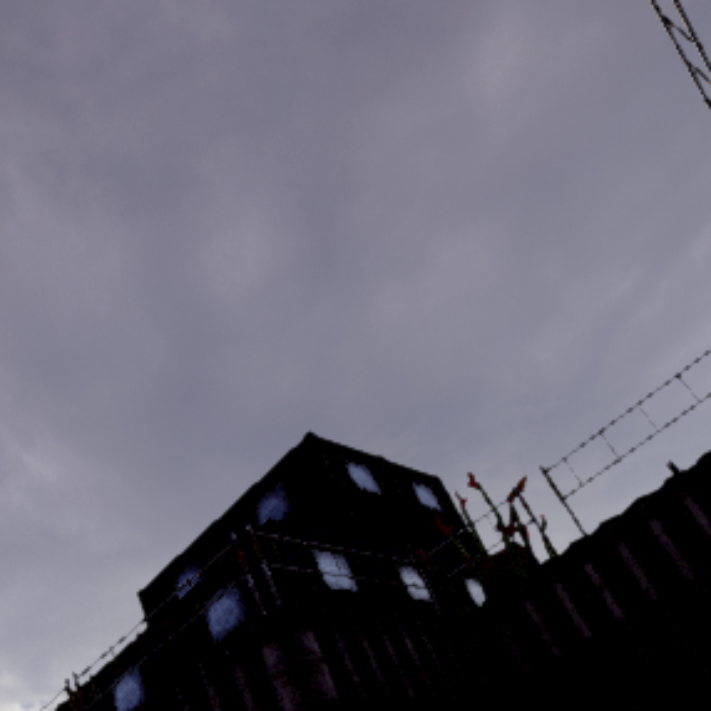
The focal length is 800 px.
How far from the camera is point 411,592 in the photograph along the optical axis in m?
14.4

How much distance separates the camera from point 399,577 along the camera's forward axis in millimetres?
14469

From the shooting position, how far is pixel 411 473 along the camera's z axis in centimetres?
1852

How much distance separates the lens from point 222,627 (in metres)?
12.4

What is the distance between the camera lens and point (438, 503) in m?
18.5

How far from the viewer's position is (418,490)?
1813 centimetres

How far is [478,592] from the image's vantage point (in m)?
16.6
